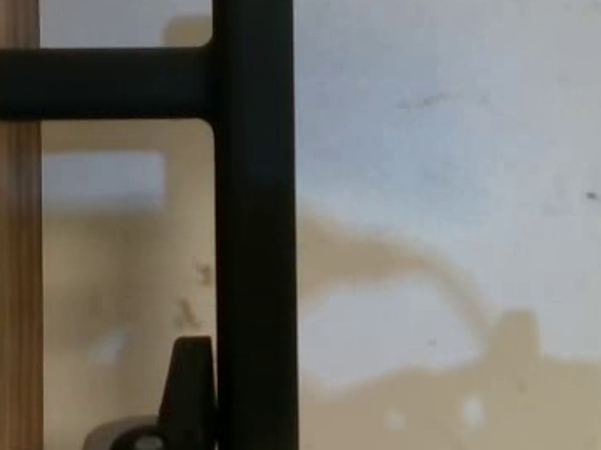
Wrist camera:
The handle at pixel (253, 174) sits 7 in from the camera.
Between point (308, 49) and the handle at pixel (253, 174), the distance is 3 in.
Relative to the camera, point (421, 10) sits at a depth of 10 in.
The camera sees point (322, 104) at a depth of 10 in.
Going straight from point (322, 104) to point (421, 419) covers 3 in.
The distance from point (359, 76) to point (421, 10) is 1 in.
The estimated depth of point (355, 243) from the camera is 10 in.
